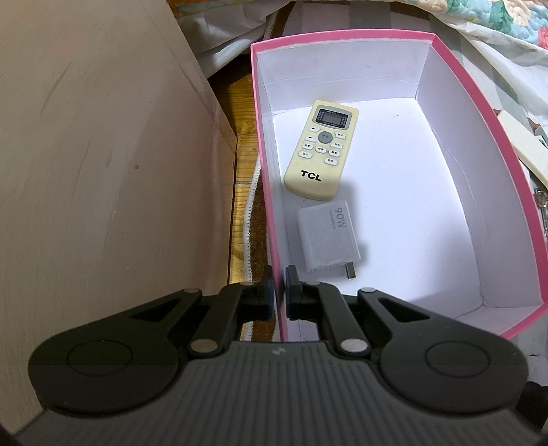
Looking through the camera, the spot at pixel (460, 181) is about 221 mm away.
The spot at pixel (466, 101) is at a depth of 175 mm.
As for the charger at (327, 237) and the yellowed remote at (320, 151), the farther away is the yellowed remote.
